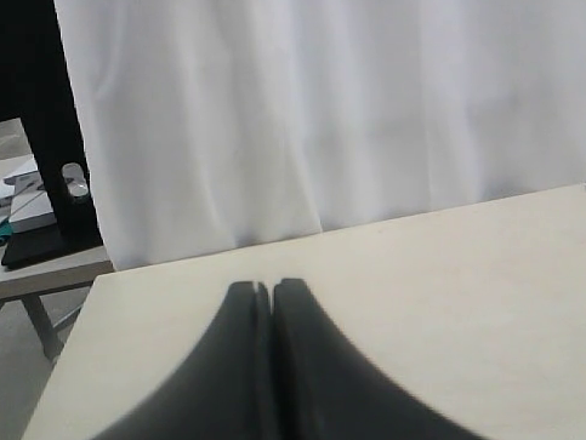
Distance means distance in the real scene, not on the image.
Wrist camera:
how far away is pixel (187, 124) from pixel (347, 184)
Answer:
about 8.1 inches
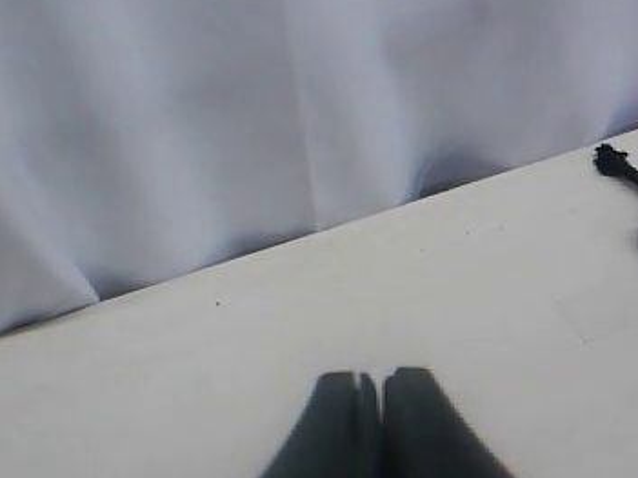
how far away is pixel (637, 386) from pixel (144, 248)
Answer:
about 11.0 inches
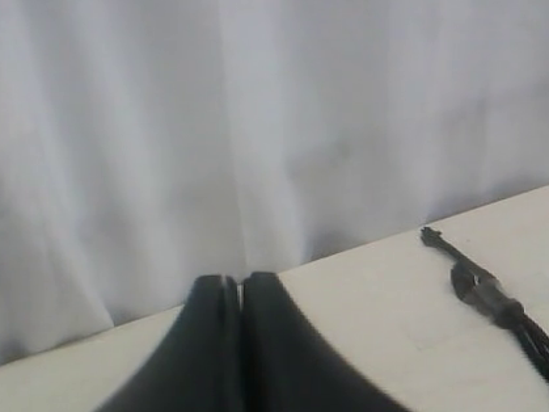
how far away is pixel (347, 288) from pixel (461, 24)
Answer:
about 10.1 inches
